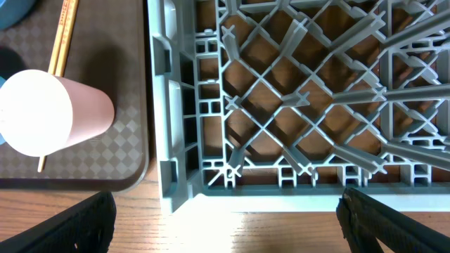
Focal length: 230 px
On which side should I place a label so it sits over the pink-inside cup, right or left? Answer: Left.
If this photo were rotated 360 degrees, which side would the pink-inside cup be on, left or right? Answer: Left.
